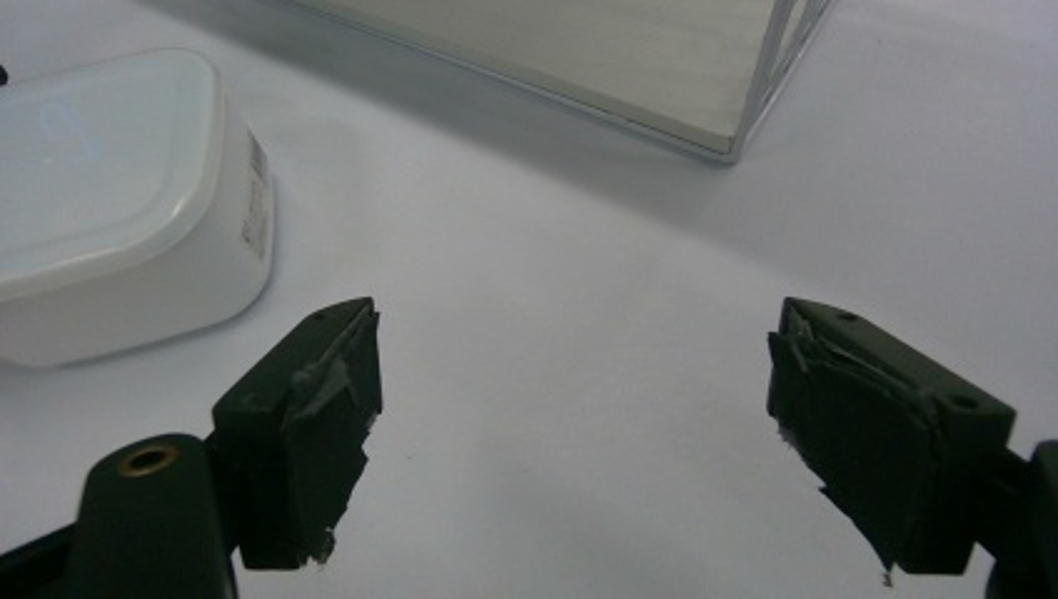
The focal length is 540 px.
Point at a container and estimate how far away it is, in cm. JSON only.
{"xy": [138, 208], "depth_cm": 18.5}
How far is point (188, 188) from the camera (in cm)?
18.7
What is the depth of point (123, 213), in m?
0.184
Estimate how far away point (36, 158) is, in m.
0.204
